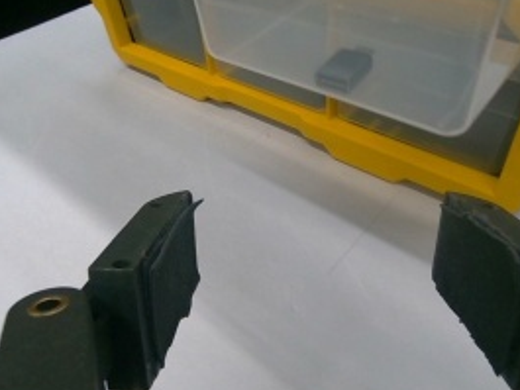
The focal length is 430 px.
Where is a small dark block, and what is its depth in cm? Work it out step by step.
Location: (344, 67)
Edges: (327, 89), (359, 50)
Size in the image = sqrt((359 - 327)^2 + (89 - 50)^2) = 50 px
Physical size ≈ 1.8 cm
Distance from the camera = focal length * physical size / size in the image = 430 * 1.8 / 50 = 15.5 cm
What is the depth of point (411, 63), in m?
0.132
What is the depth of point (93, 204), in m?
0.294
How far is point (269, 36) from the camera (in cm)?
16.1
